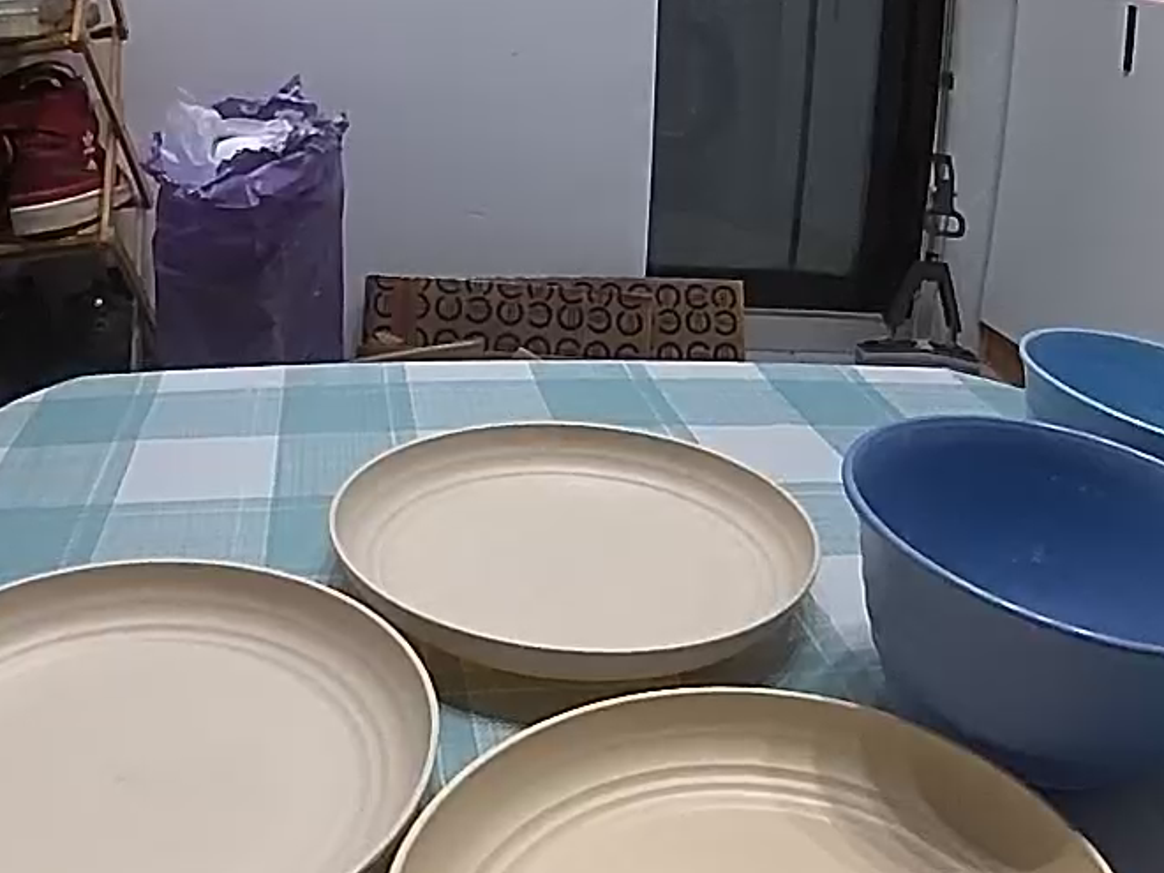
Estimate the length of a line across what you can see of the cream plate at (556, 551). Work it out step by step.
Real span: about 19.5 cm
Edge pixels: (335, 552), (817, 552)
Span in the image = 817 - 335 = 482 px
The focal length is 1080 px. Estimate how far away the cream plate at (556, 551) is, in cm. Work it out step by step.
Distance = focal length * real span / span in the image = 1080 * 19.5 / 482 = 43.7 cm
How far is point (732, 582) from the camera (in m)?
0.43
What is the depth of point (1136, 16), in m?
1.38
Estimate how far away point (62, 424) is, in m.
0.59
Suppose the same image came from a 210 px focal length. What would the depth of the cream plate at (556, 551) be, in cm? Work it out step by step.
Distance = focal length * real span / span in the image = 210 * 19.5 / 482 = 8.5 cm
